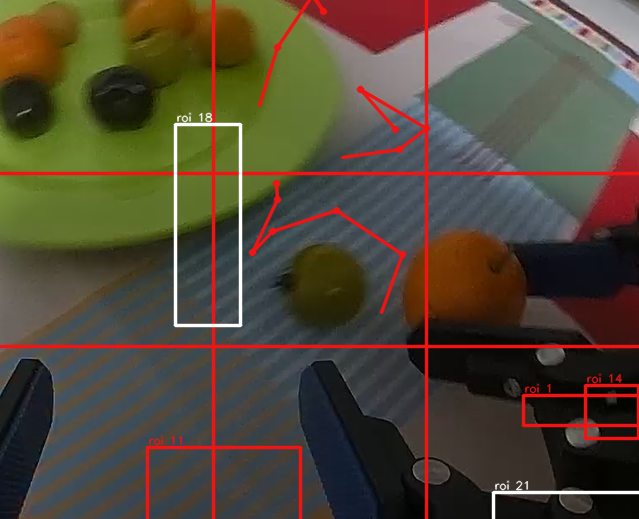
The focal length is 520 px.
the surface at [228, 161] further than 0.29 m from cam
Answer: Nope
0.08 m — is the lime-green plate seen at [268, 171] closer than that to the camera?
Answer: Nope
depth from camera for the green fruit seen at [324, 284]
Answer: 0.167 m or so.
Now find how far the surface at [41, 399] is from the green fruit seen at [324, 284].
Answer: Straight line: 0.094 m.
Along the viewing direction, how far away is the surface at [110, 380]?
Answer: Close to 0.153 m.
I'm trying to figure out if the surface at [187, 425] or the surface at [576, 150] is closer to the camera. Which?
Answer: Closer: the surface at [187, 425]
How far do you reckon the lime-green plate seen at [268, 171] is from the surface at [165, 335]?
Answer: About 0.071 m apart.
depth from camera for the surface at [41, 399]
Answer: Looks like 0.099 m.
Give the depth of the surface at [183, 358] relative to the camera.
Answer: Depth: 0.163 m.
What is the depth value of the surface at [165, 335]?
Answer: The depth is 0.167 m.
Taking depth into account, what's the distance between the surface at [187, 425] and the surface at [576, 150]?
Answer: Looks like 0.258 m.
